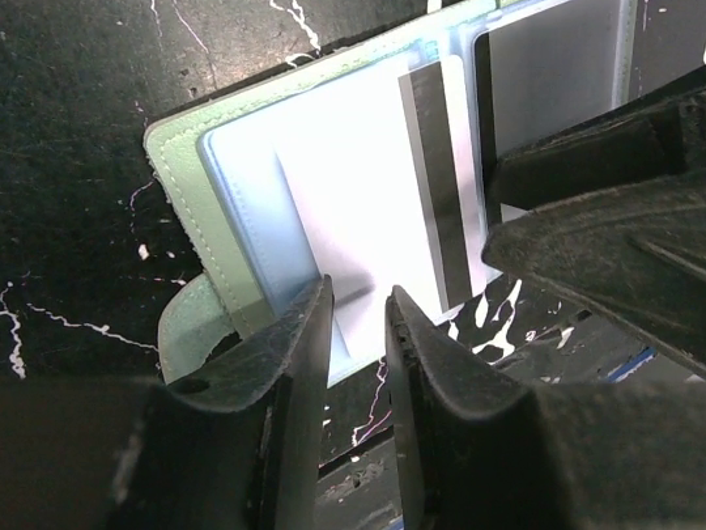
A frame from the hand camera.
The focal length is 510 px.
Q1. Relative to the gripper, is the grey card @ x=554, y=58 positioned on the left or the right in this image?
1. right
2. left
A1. 1

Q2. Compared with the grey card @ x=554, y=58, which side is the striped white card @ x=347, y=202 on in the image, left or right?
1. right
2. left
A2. 2

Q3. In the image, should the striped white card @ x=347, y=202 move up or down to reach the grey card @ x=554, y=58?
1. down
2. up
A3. 2

